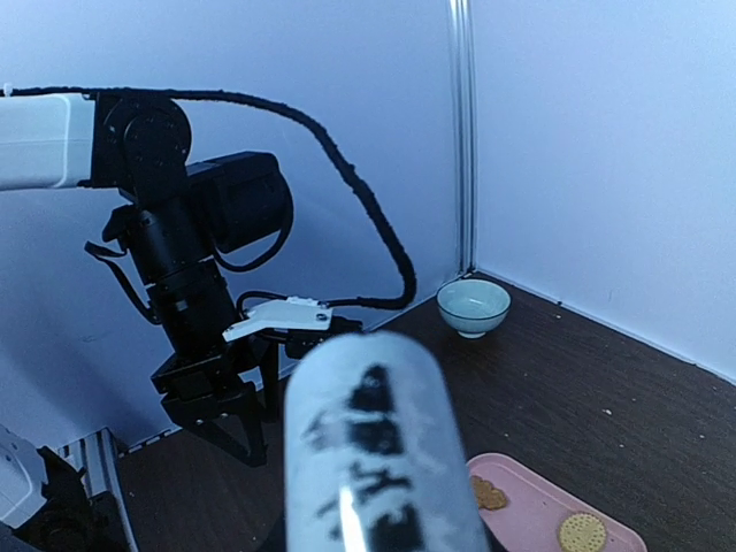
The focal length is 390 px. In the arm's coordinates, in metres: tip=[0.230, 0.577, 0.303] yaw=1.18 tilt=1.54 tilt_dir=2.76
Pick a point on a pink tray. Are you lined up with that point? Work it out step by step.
Pink tray: pixel (527, 523)
Going straight down, the gripper lands: below the picture
Error right in the picture ≈ 0.118 m
Error up in the picture ≈ 0.110 m
Picture right, in the arm's axes = (cos(yaw), sin(yaw)) = (cos(1.18), sin(1.18)) = (0.381, 0.925)
Picture up, in the arm's axes = (-sin(yaw), cos(yaw)) = (-0.925, 0.381)
Move = error right * picture right + error up * picture up = 0.118 * (0.381, 0.925) + 0.110 * (-0.925, 0.381) = (-0.057, 0.151) m
Target = tip + move = (0.230, 0.577) + (-0.057, 0.151) = (0.173, 0.728) m
Distance to move = sqrt((-0.057)^2 + 0.151^2) = 0.161 m
Lined up (within 0.02 m)? 0.161 >= 0.02, so no
